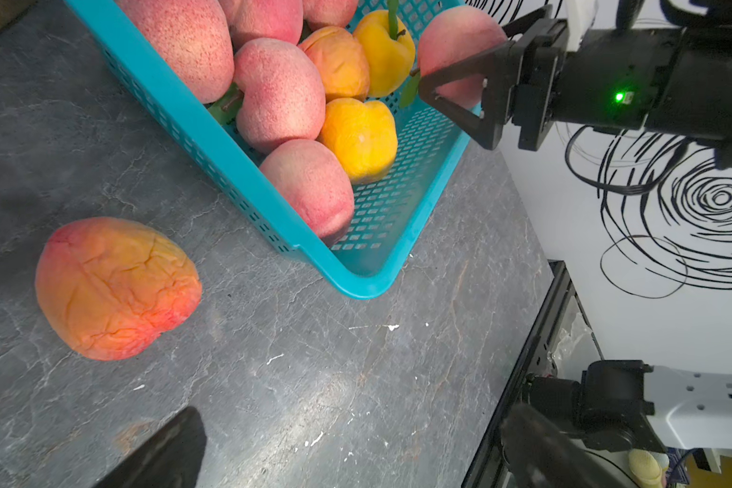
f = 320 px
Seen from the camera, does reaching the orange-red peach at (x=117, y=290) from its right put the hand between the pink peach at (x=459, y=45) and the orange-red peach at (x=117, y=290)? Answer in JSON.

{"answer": "yes"}

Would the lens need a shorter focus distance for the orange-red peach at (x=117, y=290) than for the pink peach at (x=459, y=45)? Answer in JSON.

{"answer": "yes"}

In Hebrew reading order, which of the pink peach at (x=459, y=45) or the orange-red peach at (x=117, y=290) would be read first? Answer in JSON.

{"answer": "the pink peach"}

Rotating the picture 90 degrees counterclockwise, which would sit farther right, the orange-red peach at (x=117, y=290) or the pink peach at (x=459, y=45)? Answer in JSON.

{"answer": "the orange-red peach"}

